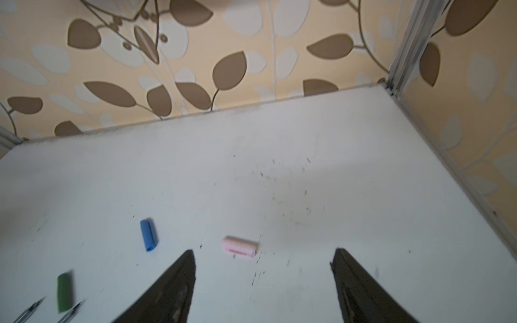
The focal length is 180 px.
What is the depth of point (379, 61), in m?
0.46
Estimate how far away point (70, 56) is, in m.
0.42
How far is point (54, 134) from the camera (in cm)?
59.0
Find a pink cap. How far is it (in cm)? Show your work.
Pixel: (240, 246)
Endpoints: (221, 242), (257, 251)
Size in the image = √((257 - 221)² + (251 - 242)²) = 37 px
Actual size ≈ 6.1 cm
Depth = focal length × actual size / size in the image = 180 × 6.1 / 37 = 29.7 cm
